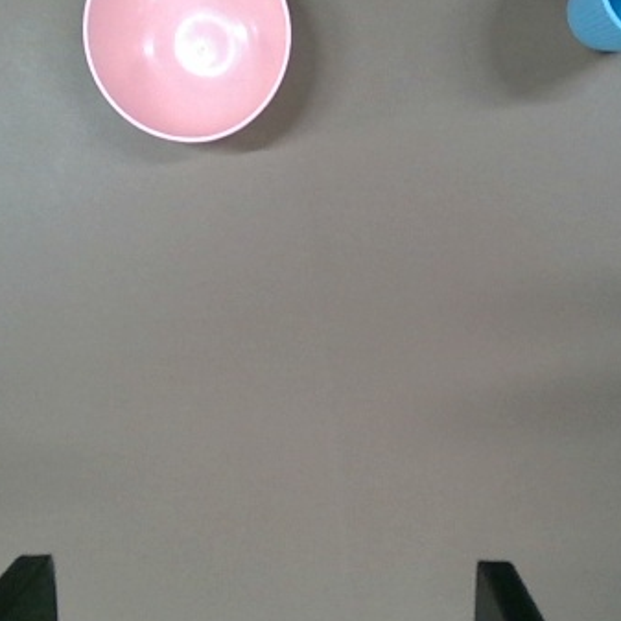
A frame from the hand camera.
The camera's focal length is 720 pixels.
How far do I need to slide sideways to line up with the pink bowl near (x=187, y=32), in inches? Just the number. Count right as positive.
-3.1
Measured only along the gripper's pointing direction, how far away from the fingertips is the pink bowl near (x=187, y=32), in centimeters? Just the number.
36.3
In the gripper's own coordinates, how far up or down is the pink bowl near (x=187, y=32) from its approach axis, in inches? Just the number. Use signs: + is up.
8.6
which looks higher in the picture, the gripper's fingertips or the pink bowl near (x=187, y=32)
the pink bowl near (x=187, y=32)
